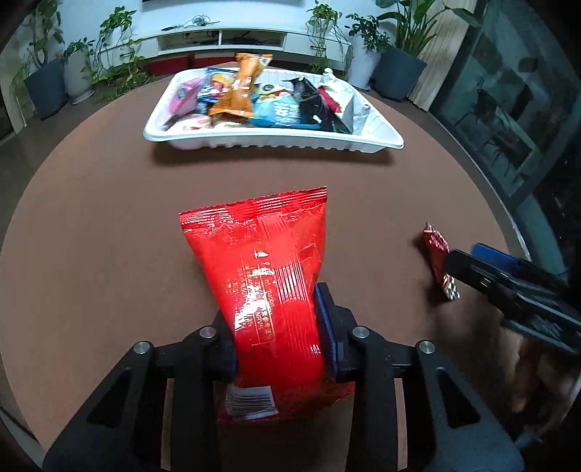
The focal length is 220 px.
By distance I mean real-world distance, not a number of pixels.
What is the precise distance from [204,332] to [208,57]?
7.489 ft

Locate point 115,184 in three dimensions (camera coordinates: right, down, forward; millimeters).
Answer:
(-161, -46, 164)

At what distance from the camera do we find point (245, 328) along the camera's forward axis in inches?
3.20

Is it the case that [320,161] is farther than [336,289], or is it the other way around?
[320,161]

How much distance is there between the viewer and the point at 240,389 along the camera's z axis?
72 mm

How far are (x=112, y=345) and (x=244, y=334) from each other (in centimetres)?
10.3

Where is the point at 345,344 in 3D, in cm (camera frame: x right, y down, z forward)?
(2.2, 4.1, 7.4)

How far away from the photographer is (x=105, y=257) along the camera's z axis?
0.128m

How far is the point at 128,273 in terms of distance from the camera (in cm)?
12.7

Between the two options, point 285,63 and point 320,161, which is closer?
point 320,161

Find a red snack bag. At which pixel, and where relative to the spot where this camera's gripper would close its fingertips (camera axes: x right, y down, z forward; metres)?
(268, 286), offset (-0.006, -0.013, -0.040)

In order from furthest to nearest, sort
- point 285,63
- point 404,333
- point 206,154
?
1. point 285,63
2. point 206,154
3. point 404,333

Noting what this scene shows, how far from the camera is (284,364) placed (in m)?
0.077

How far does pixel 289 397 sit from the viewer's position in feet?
0.240

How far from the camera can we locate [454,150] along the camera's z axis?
172.8cm

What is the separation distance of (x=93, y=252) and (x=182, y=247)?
0.081 metres

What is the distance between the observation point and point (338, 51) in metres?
1.555

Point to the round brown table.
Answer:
(90, 236)

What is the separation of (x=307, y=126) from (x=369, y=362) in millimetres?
233
